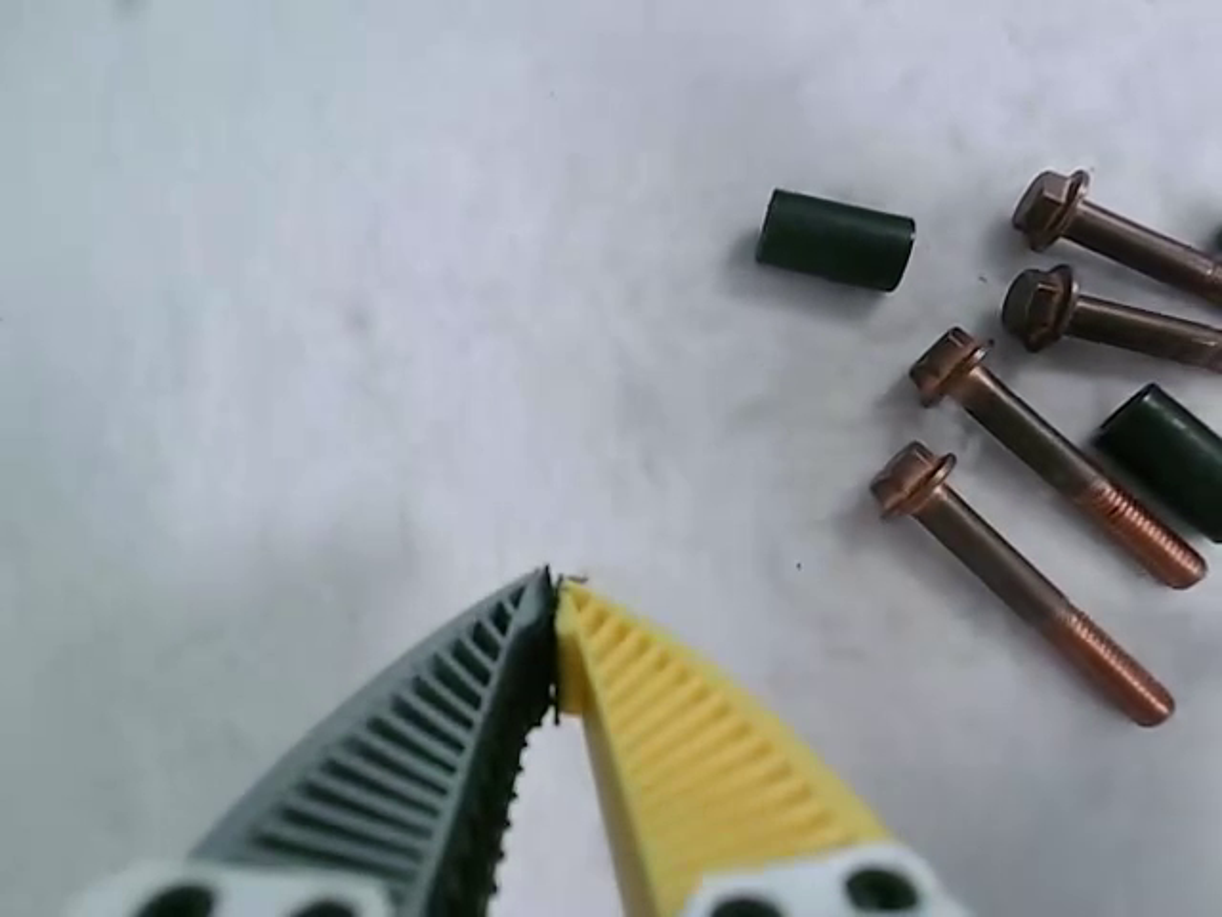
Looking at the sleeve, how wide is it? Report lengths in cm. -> around 1.6cm
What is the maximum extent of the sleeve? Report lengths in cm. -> around 3.1cm
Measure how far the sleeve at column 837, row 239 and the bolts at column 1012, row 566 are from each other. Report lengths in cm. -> around 7.5cm
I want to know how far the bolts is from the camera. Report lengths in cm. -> around 16.7cm
